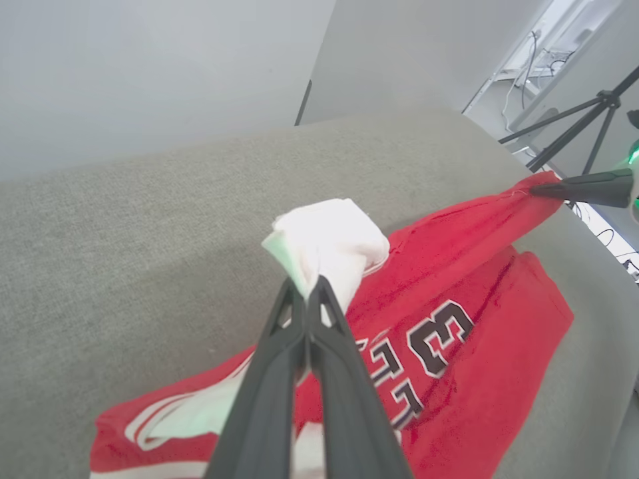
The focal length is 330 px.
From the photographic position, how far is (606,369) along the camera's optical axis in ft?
1.24

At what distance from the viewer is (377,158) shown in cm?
45.1

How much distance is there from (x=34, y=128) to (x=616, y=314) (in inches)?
32.07

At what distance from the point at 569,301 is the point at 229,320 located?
426mm

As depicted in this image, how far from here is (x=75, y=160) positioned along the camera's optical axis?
0.45 meters

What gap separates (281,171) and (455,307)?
0.766 ft

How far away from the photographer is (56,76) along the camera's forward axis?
1.174ft

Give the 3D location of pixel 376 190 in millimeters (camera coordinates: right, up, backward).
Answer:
(70, 61, -401)

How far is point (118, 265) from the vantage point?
0.785 ft

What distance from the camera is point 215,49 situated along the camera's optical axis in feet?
1.42

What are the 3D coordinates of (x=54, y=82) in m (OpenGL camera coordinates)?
(-0.315, 0.188, -0.362)

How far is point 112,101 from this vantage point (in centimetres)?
41.5

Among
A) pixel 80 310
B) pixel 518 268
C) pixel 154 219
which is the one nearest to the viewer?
pixel 80 310

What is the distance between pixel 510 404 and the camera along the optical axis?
28.5 cm

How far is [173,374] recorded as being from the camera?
0.21m

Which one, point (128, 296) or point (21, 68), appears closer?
point (128, 296)

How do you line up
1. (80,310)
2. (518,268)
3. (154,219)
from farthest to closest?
1. (518,268)
2. (154,219)
3. (80,310)

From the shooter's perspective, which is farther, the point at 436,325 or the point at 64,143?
the point at 64,143

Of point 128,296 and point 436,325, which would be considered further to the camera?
point 436,325

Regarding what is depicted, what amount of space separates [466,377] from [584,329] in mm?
230

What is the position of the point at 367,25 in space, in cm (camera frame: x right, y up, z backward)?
(8.1, 36.2, -53.3)

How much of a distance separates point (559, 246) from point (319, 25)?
0.49 meters

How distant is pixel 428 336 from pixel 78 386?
26.4 cm
